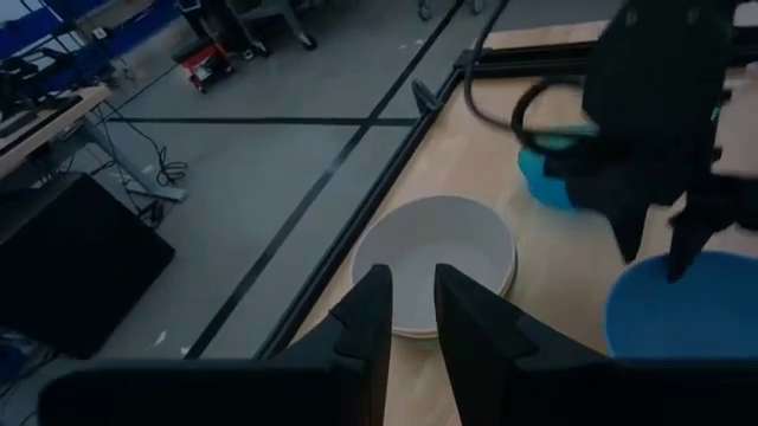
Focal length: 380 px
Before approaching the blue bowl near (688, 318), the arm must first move 25.7 cm right and 14.1 cm down.
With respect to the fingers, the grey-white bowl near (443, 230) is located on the right.
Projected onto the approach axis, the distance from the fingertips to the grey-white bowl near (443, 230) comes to 33.4 cm.
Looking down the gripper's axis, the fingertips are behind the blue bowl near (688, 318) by 18.5 cm.
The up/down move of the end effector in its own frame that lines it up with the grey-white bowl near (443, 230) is 11.8 cm down.
